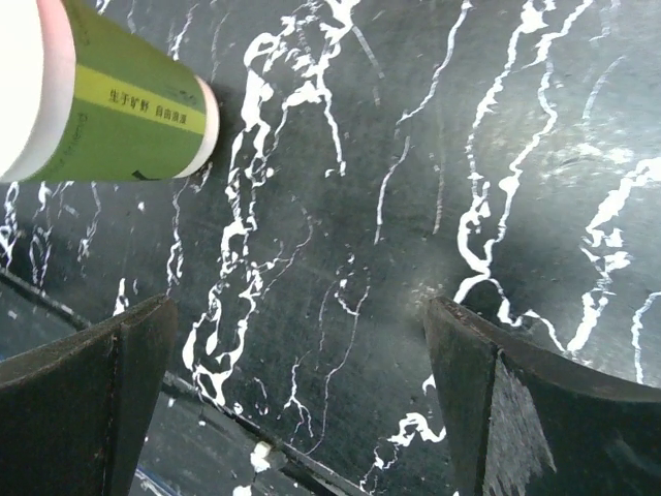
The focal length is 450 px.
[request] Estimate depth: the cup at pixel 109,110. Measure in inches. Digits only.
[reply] 6.9
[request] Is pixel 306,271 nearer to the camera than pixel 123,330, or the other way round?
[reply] pixel 123,330
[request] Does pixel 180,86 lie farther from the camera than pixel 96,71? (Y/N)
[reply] Y.
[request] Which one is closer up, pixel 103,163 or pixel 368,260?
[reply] pixel 103,163
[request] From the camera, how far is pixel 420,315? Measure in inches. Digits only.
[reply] 8.7
